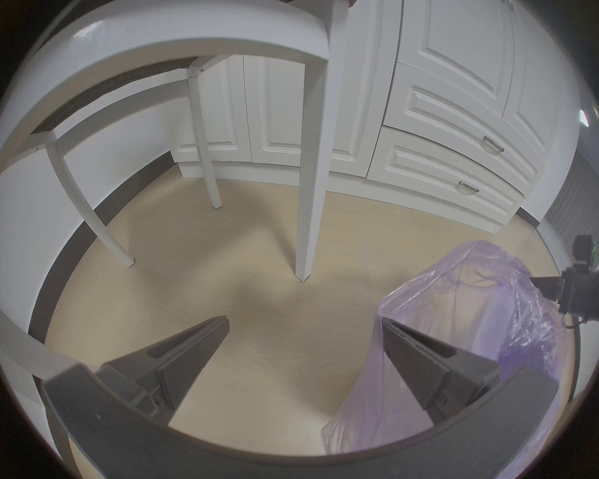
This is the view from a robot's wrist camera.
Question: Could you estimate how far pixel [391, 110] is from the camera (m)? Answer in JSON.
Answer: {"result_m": 0.324}

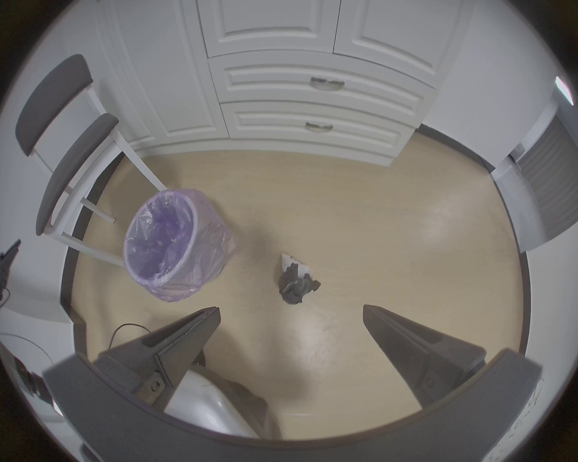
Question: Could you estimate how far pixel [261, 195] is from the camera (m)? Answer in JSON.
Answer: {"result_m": 0.611}

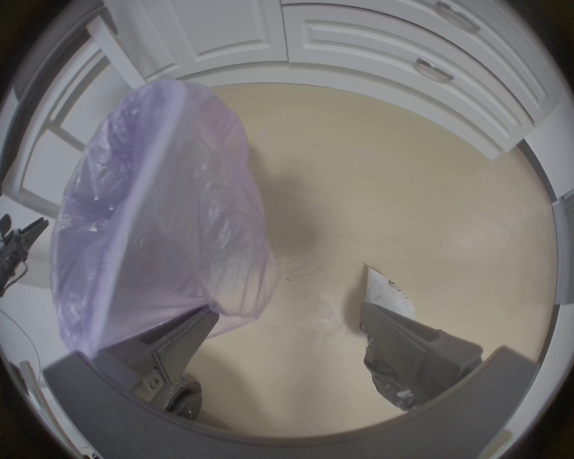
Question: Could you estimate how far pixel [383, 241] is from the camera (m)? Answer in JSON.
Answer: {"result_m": 0.258}

